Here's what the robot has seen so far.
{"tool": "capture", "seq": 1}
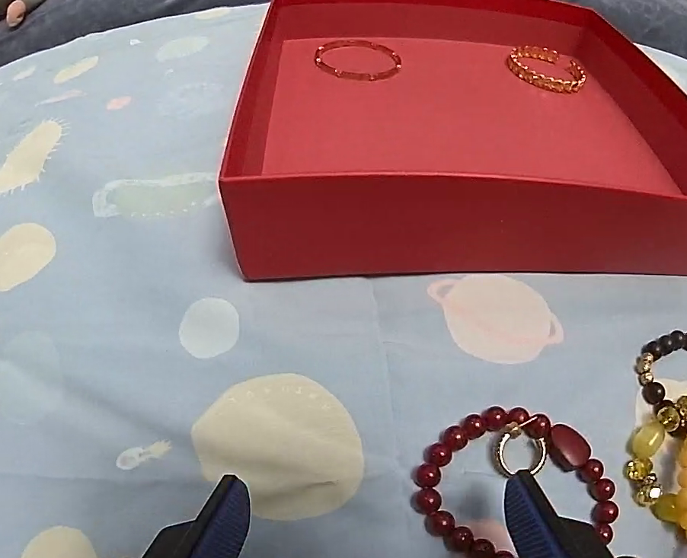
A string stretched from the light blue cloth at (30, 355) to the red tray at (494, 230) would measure 18.8 cm.
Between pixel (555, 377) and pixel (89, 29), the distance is 94.7 cm.
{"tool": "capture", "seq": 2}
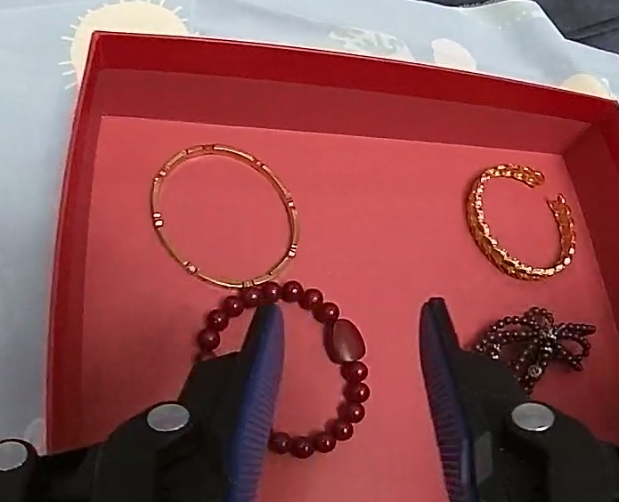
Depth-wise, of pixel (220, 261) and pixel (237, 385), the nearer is pixel (237, 385).
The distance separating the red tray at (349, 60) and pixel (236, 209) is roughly 7.3 cm.
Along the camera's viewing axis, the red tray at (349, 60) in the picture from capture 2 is 20.0 cm out.
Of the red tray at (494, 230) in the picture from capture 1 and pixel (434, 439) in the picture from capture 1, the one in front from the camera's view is pixel (434, 439) in the picture from capture 1.
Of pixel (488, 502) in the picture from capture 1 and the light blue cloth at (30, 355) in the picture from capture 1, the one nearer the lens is pixel (488, 502) in the picture from capture 1.
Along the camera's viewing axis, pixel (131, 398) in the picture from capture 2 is 17.5 cm out.
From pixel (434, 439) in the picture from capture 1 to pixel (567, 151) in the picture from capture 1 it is 18.7 cm.
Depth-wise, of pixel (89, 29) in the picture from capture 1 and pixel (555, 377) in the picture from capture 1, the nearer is pixel (555, 377) in the picture from capture 1.
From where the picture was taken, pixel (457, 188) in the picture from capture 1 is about 14.6 cm away.
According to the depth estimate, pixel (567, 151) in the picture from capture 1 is 23.9 cm from the camera.
